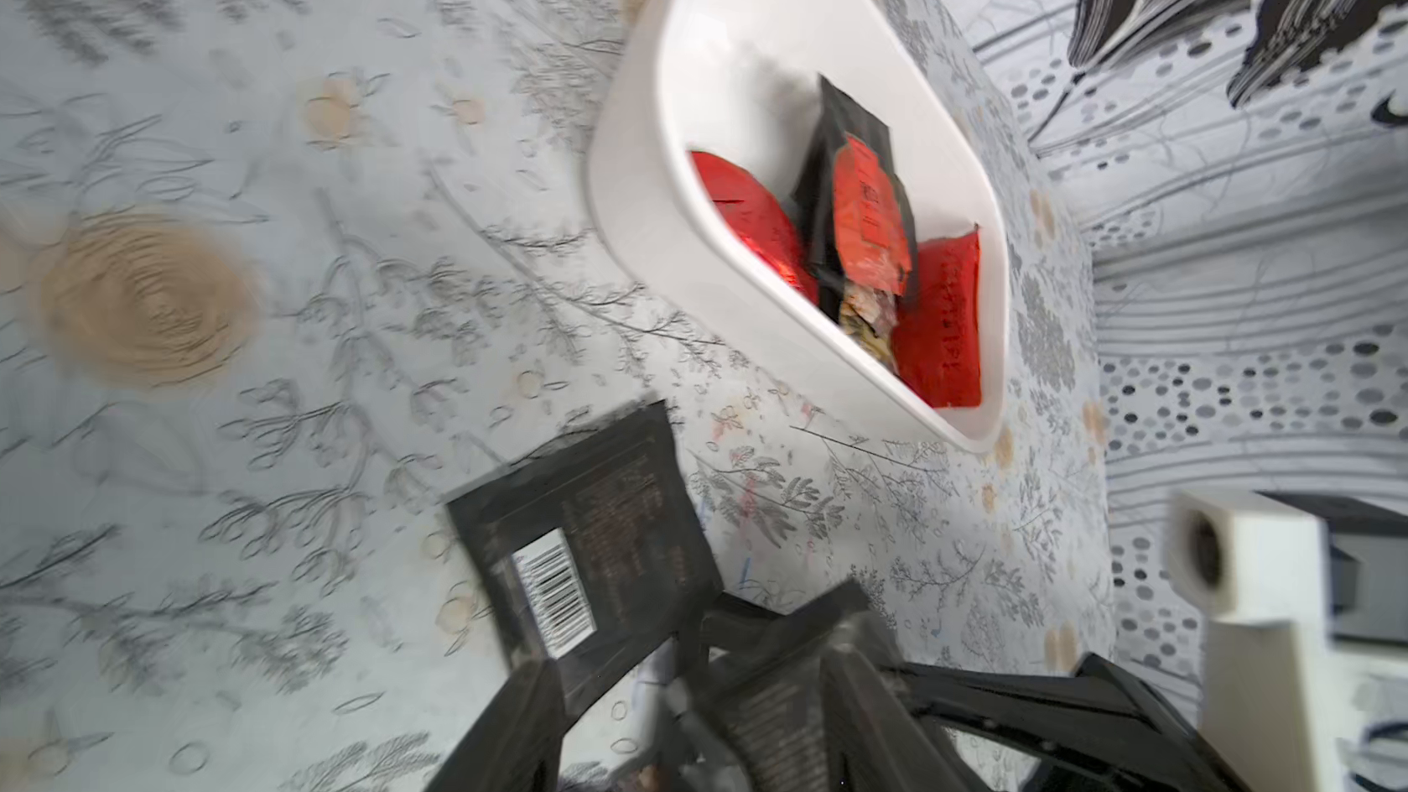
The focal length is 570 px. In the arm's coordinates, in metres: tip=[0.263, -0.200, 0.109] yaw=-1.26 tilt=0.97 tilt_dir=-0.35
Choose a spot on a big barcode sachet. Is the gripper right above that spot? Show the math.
Big barcode sachet: pixel (579, 531)
Where the gripper would land: (454, 603)
Gap right in the image ≈ 0.039 m
Gap up in the image ≈ 0.018 m
Image right, in the arm's axes = (cos(yaw), sin(yaw)) = (cos(-1.26), sin(-1.26)) = (0.306, -0.952)
Image up, in the arm's axes = (-sin(yaw), cos(yaw)) = (0.952, 0.306)
Move = gap right × image right + gap up × image up = 0.039 × (0.306, -0.952) + 0.018 × (0.952, 0.306) = (0.029, -0.032) m
Goal = tip + move = (0.263, -0.200) + (0.029, -0.032) = (0.292, -0.232) m
Length of the move = √(0.029² + (-0.032)²) = 0.043 m
Lined up (within 0.02 m)? 0.043 ≥ 0.02, so no
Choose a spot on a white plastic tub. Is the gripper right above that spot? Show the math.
White plastic tub: pixel (764, 13)
Where the gripper would land: (454, 603)
Gap right in the image ≈ 0.110 m
Gap up in the image ≈ 0.239 m
Image right, in the arm's axes = (cos(yaw), sin(yaw)) = (cos(-1.26), sin(-1.26)) = (0.306, -0.952)
Image up, in the arm's axes = (-sin(yaw), cos(yaw)) = (0.952, 0.306)
Move = gap right × image right + gap up × image up = 0.110 × (0.306, -0.952) + 0.239 × (0.952, 0.306) = (0.261, -0.032) m
Goal = tip + move = (0.263, -0.200) + (0.261, -0.032) = (0.524, -0.232) m
Length of the move = √(0.261² + (-0.032)²) = 0.263 m
Lined up (within 0.02 m)? 0.263 ≥ 0.02, so no
